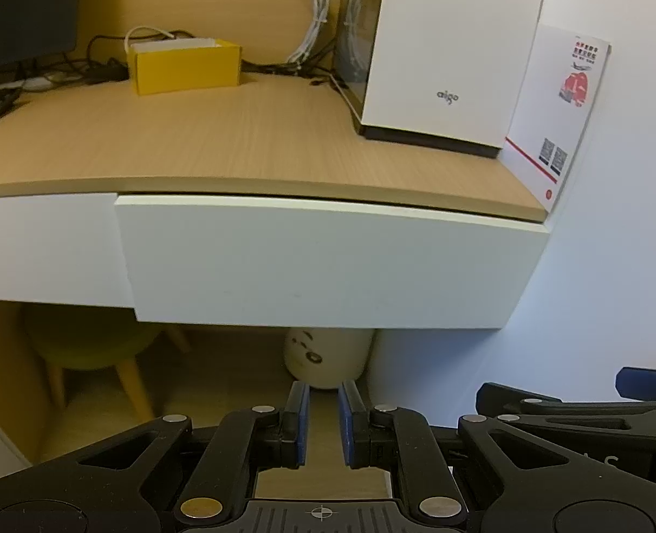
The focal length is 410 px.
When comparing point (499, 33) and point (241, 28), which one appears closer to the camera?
point (499, 33)

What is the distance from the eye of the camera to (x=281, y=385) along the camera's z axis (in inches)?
43.90

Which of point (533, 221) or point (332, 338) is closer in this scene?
point (533, 221)

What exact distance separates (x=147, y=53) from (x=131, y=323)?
1.881 feet

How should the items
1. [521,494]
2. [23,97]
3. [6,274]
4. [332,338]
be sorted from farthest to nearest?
[332,338] > [23,97] > [6,274] > [521,494]

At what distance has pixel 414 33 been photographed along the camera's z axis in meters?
0.466

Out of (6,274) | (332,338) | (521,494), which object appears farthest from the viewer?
(332,338)

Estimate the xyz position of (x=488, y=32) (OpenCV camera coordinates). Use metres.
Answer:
(0.221, -0.328, 0.462)

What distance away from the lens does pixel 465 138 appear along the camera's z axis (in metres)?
0.556

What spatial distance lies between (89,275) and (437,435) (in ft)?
1.639

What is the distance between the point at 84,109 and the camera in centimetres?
55.2

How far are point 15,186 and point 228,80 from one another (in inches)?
18.17

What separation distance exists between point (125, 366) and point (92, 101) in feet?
2.003

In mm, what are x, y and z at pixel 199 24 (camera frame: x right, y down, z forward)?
(-285, -549, 762)

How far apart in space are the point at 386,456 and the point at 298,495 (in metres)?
0.930

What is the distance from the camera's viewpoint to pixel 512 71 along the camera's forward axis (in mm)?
493

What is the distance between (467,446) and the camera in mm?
82

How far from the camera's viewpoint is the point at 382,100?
0.521 m

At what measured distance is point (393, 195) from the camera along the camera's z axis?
0.446 m

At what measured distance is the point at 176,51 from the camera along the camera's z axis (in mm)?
627

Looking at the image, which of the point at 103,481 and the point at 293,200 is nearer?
the point at 103,481

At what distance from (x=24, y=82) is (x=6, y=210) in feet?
1.785

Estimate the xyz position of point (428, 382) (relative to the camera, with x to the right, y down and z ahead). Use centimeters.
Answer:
(19.7, 22.5, 75.4)
